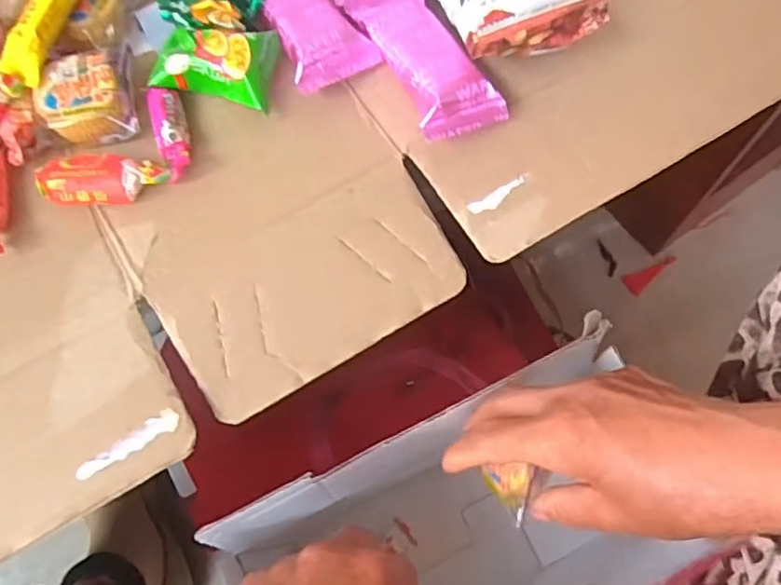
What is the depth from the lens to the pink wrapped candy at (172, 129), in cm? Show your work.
Edge pixels: (156, 87), (178, 180)
Real span across the line of sight ≈ 4.7 cm
Apparent span = sqrt((178 - 156)^2 + (180 - 87)^2) = 96 px
Focal length ≈ 640 px
Depth = focal length * real span / apparent span = 640 * 4.7 / 96 = 31.3 cm
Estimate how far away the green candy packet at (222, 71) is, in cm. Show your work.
Edge pixels: (158, 51), (273, 77)
Real span across the line of sight ≈ 5.9 cm
Apparent span = sqrt((273 - 158)^2 + (77 - 51)^2) = 118 px
Depth = focal length * real span / apparent span = 640 * 5.9 / 118 = 32.0 cm
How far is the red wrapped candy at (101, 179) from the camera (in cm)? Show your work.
Edge pixels: (34, 179), (169, 179)
Real span across the line of sight ≈ 6.4 cm
Apparent span = 169 - 34 = 135 px
Depth = focal length * real span / apparent span = 640 * 6.4 / 135 = 30.3 cm
